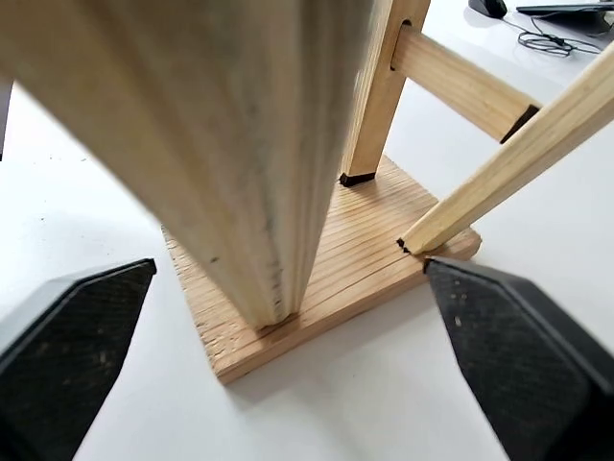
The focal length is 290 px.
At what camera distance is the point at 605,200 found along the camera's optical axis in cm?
30.2

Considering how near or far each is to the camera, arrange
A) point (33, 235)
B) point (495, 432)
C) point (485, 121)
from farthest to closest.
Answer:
point (33, 235), point (485, 121), point (495, 432)

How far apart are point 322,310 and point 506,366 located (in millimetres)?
136

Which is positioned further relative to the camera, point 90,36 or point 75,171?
point 75,171

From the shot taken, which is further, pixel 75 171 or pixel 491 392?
pixel 75 171

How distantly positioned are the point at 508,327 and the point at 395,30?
204 mm

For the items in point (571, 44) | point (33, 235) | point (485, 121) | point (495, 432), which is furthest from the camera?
point (571, 44)

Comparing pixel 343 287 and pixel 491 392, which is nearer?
pixel 491 392

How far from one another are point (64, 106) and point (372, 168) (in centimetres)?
25.2

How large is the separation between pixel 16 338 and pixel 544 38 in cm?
86.9

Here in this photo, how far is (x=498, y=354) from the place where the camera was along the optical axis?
0.07m

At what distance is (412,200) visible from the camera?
263 mm

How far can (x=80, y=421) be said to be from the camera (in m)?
0.07

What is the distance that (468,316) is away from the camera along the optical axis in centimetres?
7.5

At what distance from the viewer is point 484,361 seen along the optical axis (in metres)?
0.07

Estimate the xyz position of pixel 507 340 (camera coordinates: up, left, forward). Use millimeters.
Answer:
(-20, -44, 61)

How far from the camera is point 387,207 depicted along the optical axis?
10.07 inches

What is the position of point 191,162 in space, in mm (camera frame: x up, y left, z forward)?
(19, 25, 66)

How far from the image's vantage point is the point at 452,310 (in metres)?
0.08

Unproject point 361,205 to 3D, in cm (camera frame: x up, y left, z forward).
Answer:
(3.8, -5.4, 25.7)

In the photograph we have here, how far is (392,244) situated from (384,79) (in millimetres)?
122

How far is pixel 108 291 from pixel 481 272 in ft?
0.31

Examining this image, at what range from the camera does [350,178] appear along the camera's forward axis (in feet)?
0.88
